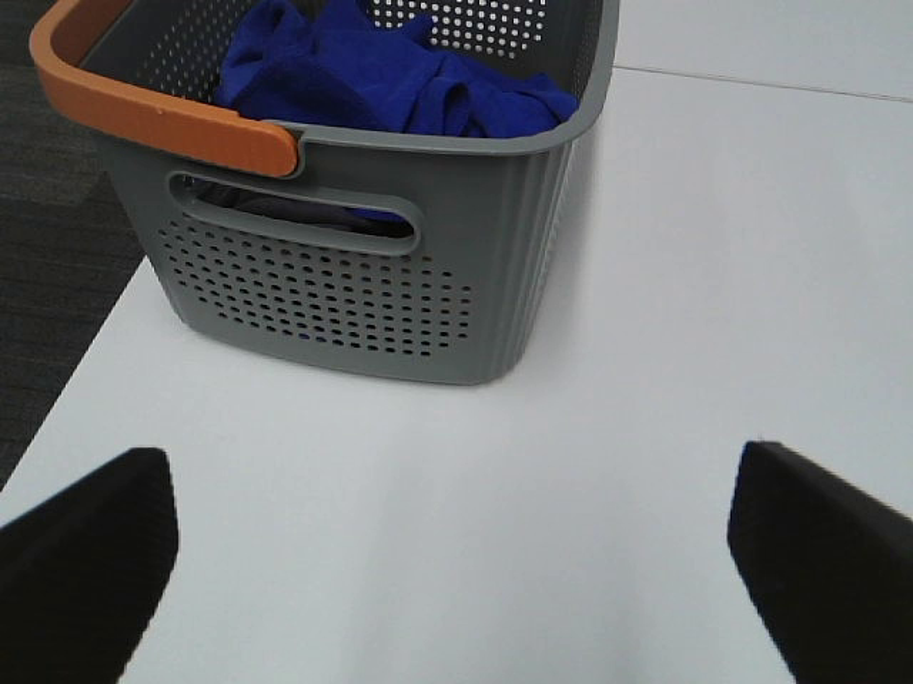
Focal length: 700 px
To center on the orange handle at [144, 120], the arm must translate left.
The vertical component of the orange handle at [144, 120]'s offset from the gripper axis, in the wrist image, is 42 mm up.
Along the tool axis, the towel at [387, 73] sits beyond the tool tip by 415 mm.
Lining my fingers up with the grey basket at [358, 285] takes a sideways move of 45 mm left.
